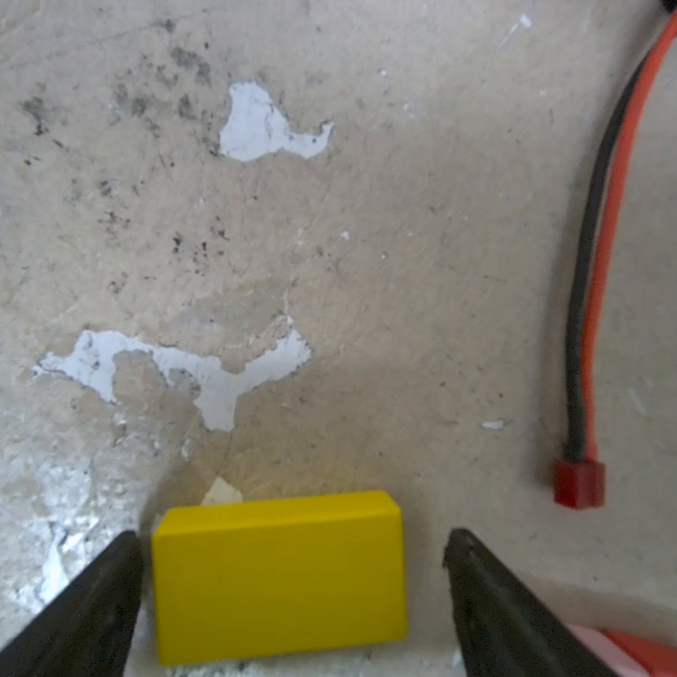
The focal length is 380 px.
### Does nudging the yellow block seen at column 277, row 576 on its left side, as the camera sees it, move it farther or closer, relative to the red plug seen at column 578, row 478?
closer

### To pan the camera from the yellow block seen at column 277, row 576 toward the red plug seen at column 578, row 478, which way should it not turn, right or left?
left

